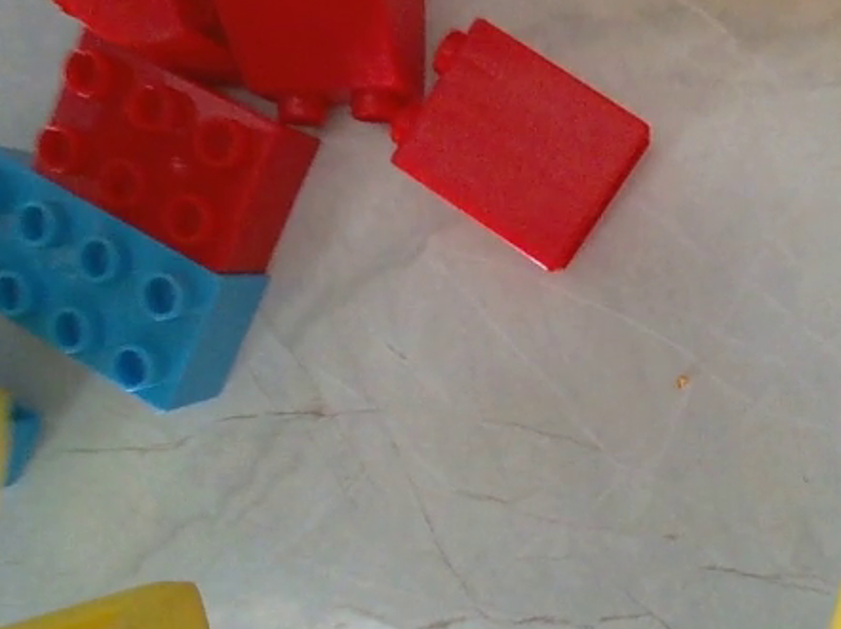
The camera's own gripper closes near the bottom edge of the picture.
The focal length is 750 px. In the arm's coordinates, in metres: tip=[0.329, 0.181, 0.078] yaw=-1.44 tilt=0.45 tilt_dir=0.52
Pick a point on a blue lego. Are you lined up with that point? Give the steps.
Blue lego: at (160, 324)
Where the gripper would land: (570, 491)
Gap right in the image ≈ -0.080 m
Gap up in the image ≈ 0.036 m
Image right, in the arm's axes = (cos(yaw), sin(yaw)) = (cos(-1.44), sin(-1.44)) = (0.130, -0.991)
Image up, in the arm's axes = (-sin(yaw), cos(yaw)) = (0.991, 0.130)
Move = gap right * image right + gap up * image up = -0.080 * (0.130, -0.991) + 0.036 * (0.991, 0.130) = (0.025, 0.084) m
New position = tip + move = (0.329, 0.181) + (0.025, 0.084) = (0.354, 0.265) m
Distance to move = sqrt(0.025^2 + 0.084^2) = 0.088 m
Lined up (within 0.02 m)? 0.088 >= 0.02, so no
